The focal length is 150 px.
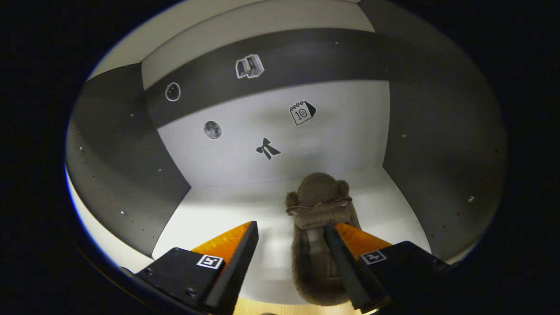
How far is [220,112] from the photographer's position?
0.812 feet

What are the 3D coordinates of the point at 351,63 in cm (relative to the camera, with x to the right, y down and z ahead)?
(11.5, -17.6, 17.8)

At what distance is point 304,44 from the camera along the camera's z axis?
0.170 meters

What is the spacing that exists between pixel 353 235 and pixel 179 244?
30.4 centimetres

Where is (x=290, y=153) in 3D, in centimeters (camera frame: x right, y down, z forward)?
(2.1, -1.0, 28.4)

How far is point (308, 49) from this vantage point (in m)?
0.174

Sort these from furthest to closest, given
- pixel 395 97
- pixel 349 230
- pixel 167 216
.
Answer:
pixel 167 216 > pixel 395 97 > pixel 349 230

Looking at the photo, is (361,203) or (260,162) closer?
(361,203)

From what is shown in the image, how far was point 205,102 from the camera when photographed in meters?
0.238

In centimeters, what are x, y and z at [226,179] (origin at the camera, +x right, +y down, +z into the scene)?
(-12.9, 6.0, 33.8)

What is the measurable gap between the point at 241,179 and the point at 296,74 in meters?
0.268

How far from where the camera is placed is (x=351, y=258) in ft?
0.216

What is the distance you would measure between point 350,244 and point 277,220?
0.163m

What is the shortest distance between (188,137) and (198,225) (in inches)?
8.31

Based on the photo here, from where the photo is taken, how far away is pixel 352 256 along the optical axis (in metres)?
0.067

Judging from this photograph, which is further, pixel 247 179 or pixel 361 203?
pixel 247 179

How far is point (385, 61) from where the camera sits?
155mm

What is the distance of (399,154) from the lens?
0.674 ft

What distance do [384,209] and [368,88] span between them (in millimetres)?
234

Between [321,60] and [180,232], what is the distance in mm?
449

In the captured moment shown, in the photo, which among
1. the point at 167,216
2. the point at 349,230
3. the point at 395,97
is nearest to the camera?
the point at 349,230

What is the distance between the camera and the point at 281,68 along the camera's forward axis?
199mm

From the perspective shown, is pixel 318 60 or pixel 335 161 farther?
pixel 335 161
